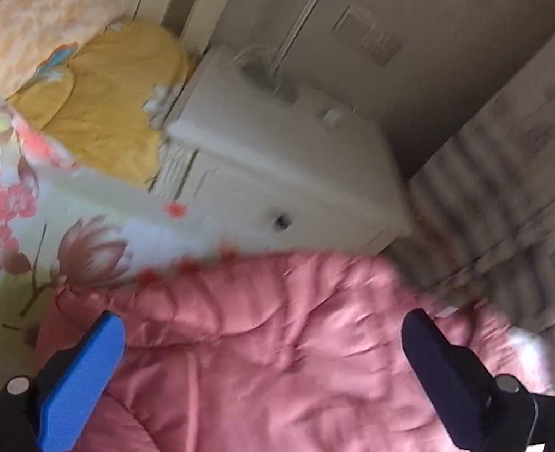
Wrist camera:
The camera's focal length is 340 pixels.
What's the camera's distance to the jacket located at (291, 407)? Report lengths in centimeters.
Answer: 13.5 centimeters, roughly.
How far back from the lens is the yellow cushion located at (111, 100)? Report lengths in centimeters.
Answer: Its depth is about 48.2 centimeters.
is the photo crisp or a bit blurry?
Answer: a bit blurry
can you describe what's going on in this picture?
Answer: a gripper with two fingers is pointed at a puffy pink quilted item lying on a bed with a floral sheet. behind it there's a pale bedside cabinet with a dark round knob, and a yellow cushion or pillow sits at the upper left. a striped curtain or similar fabric hangs on the right.
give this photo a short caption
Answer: gripper over pink quilted fabric on a bed
